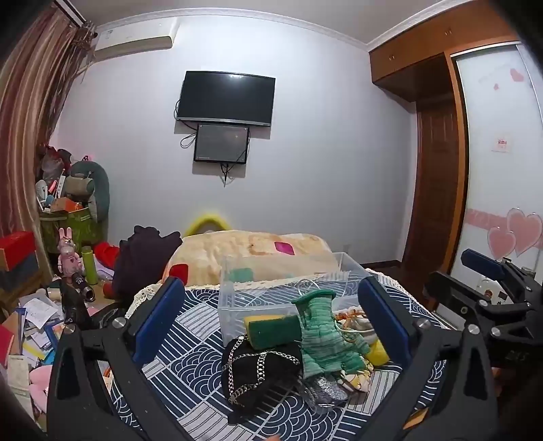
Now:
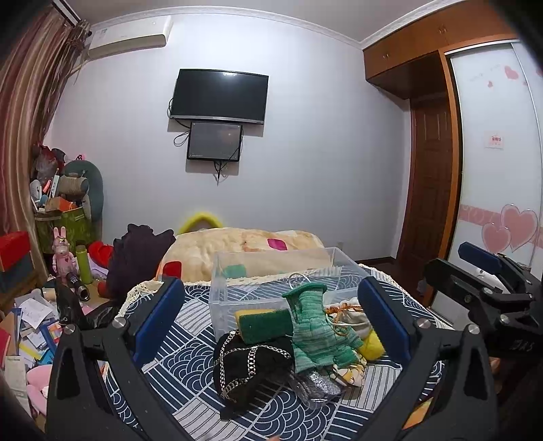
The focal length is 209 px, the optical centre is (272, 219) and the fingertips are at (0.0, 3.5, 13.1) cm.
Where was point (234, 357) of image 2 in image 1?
[243, 362]
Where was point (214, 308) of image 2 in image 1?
[223, 314]
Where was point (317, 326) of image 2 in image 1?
[326, 333]
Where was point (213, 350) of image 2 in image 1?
[221, 355]
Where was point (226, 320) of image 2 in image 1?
[234, 324]
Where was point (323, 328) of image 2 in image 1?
[332, 334]
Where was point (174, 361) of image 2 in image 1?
[181, 365]
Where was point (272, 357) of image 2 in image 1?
[281, 363]
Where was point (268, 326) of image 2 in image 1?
[277, 332]
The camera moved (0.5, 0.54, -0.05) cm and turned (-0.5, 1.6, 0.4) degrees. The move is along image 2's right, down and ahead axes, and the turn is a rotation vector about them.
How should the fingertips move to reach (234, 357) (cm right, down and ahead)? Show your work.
Match in image 1: (243, 362)
Lens distortion: too large to triangulate
Depth by eye ≈ 18.4 cm
Right of the camera ≈ -4.0 cm
Down from the camera ≈ 14.6 cm
Offset = (right, down, depth) - fingertips = (-4.0, 14.6, 18.4) - (0.0, 3.5, 13.1) = (-4.0, 11.1, 5.3) cm
If I closed now, would that point be between the fingertips? no
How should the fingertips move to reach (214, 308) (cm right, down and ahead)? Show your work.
Match in image 1: (223, 314)
Lens distortion: small
With the camera's turn undone = (223, 314) rotated by (0.5, -1.6, -0.4) degrees = (218, 313)
Parallax in y = 313 - 308 = 5 px, too small to triangulate
Depth by eye ≈ 23.5 cm
Right of the camera ≈ -7.2 cm
Down from the camera ≈ 11.1 cm
Offset = (right, down, depth) - fingertips = (-7.2, 11.1, 23.5) - (0.0, 3.5, 13.1) = (-7.2, 7.6, 10.4) cm
If I closed now, would that point be between the fingertips? no
